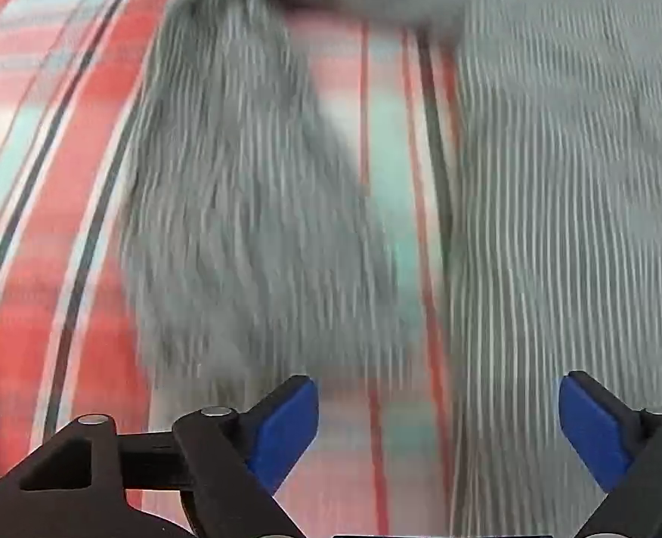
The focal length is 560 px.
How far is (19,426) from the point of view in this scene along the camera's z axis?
0.184m

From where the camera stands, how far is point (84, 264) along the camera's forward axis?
0.729 ft

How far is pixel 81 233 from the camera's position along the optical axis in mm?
232

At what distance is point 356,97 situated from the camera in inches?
10.61

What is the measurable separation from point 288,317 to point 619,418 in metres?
0.102

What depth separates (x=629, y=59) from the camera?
27.4 centimetres

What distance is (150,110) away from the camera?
0.836ft

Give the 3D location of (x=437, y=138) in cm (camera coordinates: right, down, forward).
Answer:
(4.8, -6.0, 25.3)

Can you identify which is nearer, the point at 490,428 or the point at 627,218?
the point at 490,428

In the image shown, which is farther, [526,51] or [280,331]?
[526,51]

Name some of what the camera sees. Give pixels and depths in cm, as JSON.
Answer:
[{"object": "grey-green striped garment", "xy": [646, 161], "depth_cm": 23.0}, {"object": "plaid bed cover", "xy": [4, 100], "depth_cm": 28.6}]

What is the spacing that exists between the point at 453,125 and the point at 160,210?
0.140m

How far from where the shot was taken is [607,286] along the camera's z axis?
0.192m

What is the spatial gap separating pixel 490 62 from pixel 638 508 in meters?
0.226

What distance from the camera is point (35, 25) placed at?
0.327 m

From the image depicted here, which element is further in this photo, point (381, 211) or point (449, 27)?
point (449, 27)

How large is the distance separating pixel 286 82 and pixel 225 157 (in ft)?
0.198

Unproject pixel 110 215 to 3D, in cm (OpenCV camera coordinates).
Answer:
(-9.8, -2.2, 23.6)
